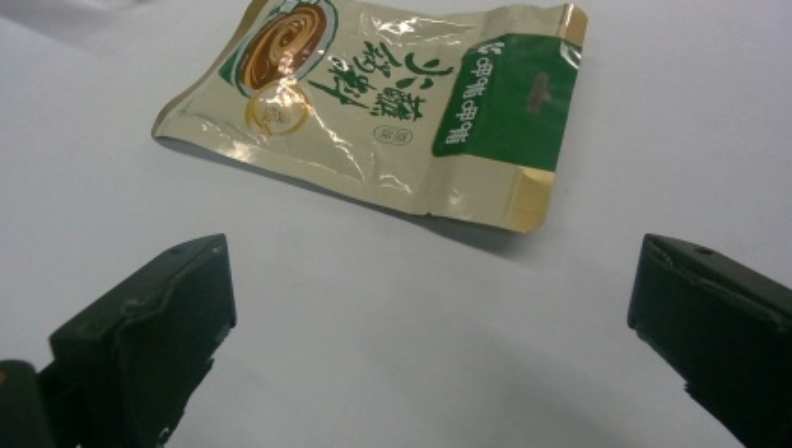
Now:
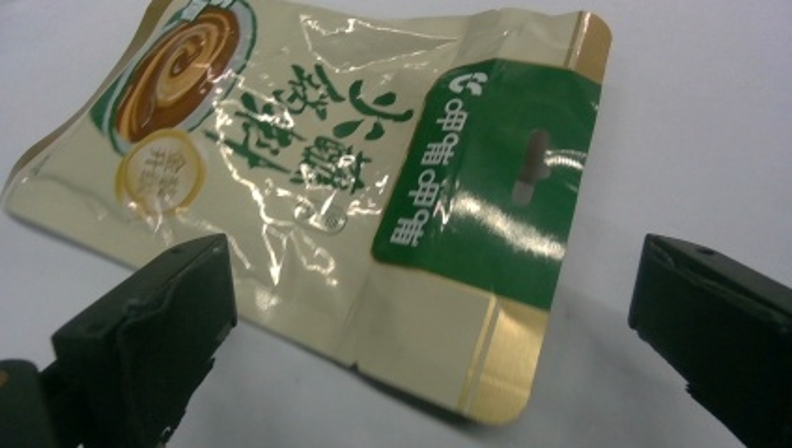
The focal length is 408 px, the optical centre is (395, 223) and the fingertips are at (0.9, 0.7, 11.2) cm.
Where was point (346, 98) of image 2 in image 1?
[403, 64]
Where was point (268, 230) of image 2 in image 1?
[357, 144]
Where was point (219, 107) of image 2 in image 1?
[316, 66]
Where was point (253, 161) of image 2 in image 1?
[343, 100]
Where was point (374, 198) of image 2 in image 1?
[430, 122]
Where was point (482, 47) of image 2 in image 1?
[498, 28]
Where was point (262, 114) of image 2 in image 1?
[346, 72]
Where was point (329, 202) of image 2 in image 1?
[398, 126]
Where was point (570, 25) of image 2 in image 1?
[559, 12]
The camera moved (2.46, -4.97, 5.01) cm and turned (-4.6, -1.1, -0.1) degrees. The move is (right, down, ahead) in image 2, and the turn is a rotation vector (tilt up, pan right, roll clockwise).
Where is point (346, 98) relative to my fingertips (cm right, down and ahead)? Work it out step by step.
In image 1: (403, 64)
Lens distortion: small
With the camera's turn undone = (403, 64) rotated by (4.6, 1.1, 0.1) degrees = (412, 25)
Shift in y = 25 - 98 = -73 px
Pixels from centre = 25 - 223 = -198 px
Depth = (focal length * move down - pixels from centre * move ahead) / shift = (408 * (-4.97) - (-198) * 5.01) / (-73) = (-2027.76 - (-991.98)) / (-73) = -1035.78 / (-73) = 14.2 cm
Right of the camera = (x - centre x) * depth / focal length = (346 - 395) * 14.2 / 408 = -1.7 cm
Down from the camera = (y - centre y) * depth / focal length = (98 - 223) * 14.2 / 408 = -4.4 cm
Offset = (right, down, depth) - fingertips = (-1.7, -4.4, 14.2) - (0.9, 0.7, 11.2) = (-2.6, -5.1, 3.0) cm
Would the fingertips close on that exact spot? no
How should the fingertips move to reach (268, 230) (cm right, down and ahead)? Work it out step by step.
In image 1: (357, 144)
Lens distortion: small
With the camera's turn undone = (357, 144) rotated by (4.6, 1.1, 0.1) degrees = (364, 109)
Shift in y = 109 - 230 = -121 px
Pixels from centre = 109 - 223 = -114 px
Depth = (focal length * move down - pixels from centre * move ahead) / shift = (408 * (-4.97) - (-114) * 5.01) / (-121) = (-2027.76 - (-571.14)) / (-121) = -1456.62 / (-121) = 12.0 cm
Right of the camera = (x - centre x) * depth / focal length = (268 - 395) * 12.0 / 408 = -3.7 cm
Down from the camera = (y - centre y) * depth / focal length = (230 - 223) * 12.0 / 408 = 0.2 cm
Offset = (right, down, depth) - fingertips = (-3.7, 0.2, 12.0) - (0.9, 0.7, 11.2) = (-4.6, -0.5, 0.8) cm
Would the fingertips close on that exact spot? maybe
